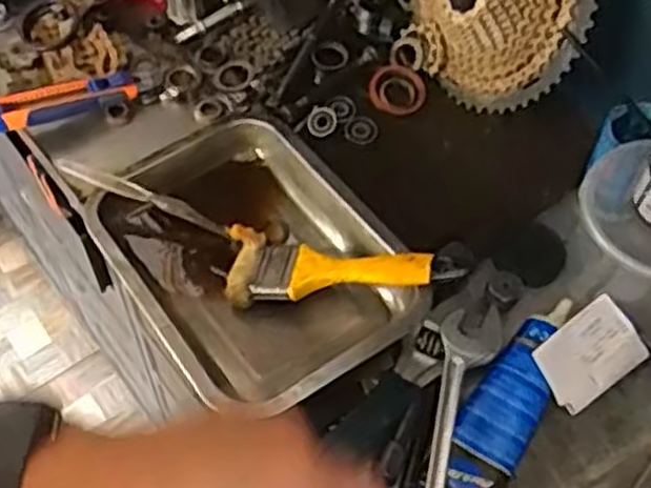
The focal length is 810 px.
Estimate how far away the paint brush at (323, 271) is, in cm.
61.4
